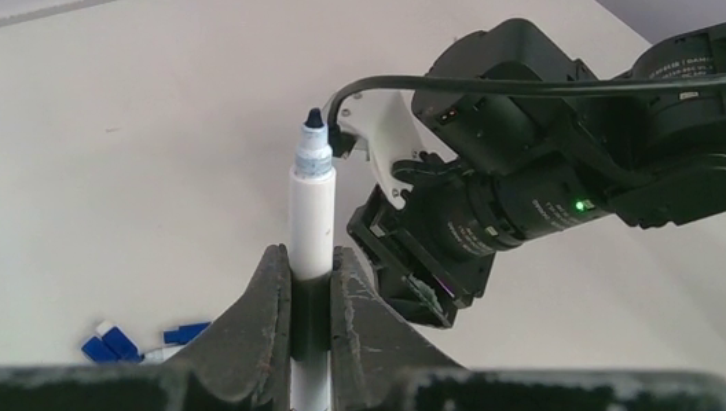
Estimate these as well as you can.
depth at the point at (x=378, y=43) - 67.3 centimetres.
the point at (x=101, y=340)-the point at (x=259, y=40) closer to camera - The point at (x=101, y=340).
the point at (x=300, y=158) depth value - 11.1 centimetres.
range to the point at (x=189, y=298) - 44.5 centimetres.
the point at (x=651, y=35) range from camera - 83.8 centimetres.
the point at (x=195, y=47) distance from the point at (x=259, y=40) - 6.9 centimetres.
